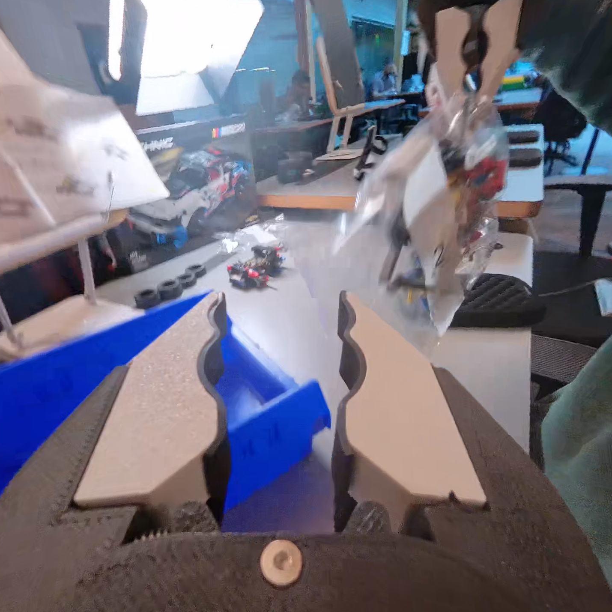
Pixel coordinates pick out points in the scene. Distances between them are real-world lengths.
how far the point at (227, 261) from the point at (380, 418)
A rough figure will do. Around 72 centimeters
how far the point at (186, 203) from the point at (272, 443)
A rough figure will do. Around 66 centimeters
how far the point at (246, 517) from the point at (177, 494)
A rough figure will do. Around 26 centimeters
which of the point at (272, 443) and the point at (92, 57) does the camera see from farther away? The point at (92, 57)
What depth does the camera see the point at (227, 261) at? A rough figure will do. Around 76 centimeters
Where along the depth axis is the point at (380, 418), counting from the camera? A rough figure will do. Around 8 centimeters
